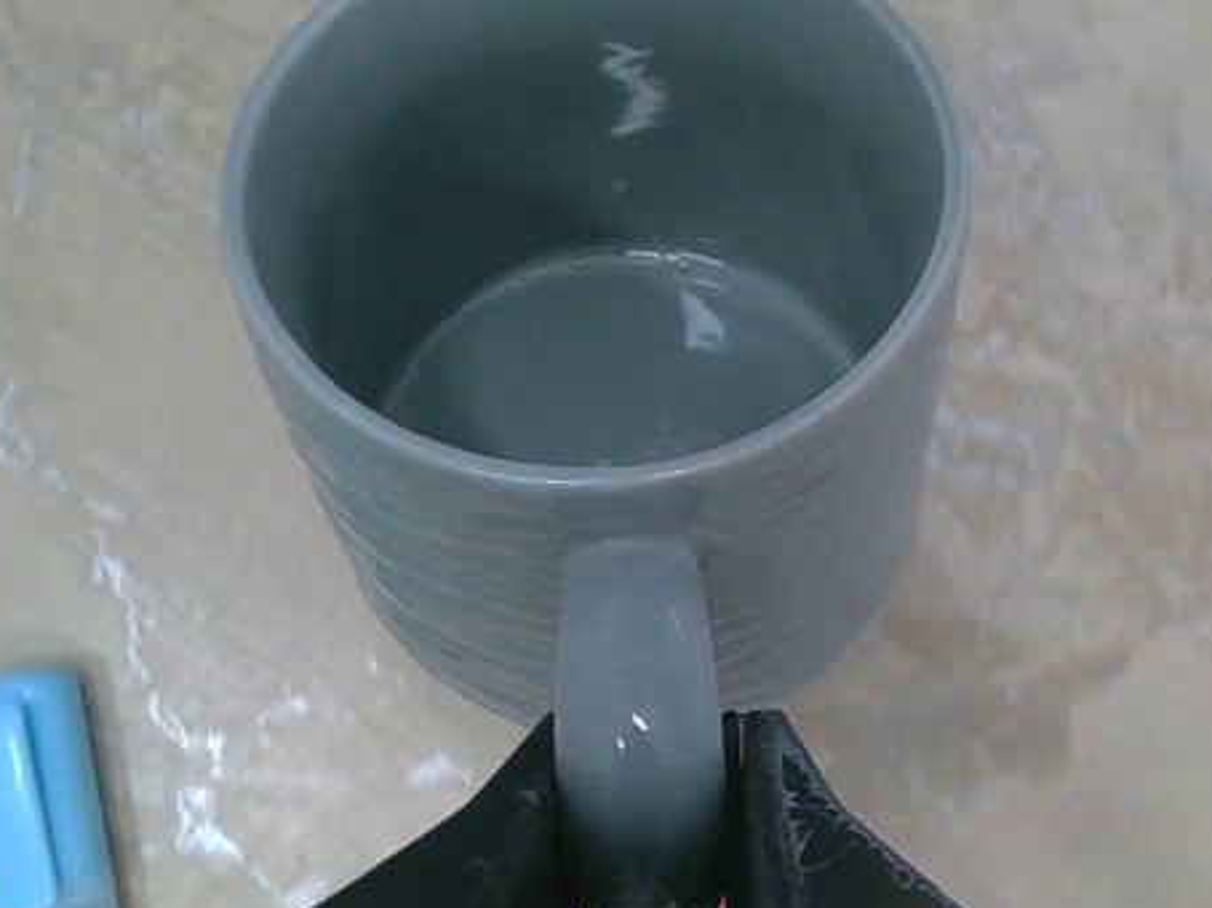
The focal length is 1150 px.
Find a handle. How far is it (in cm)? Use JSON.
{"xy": [636, 674], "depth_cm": 11.2}
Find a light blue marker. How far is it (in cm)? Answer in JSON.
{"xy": [22, 762], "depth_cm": 21.4}
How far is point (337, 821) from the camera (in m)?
0.233
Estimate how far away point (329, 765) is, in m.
0.233
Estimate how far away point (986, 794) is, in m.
0.241
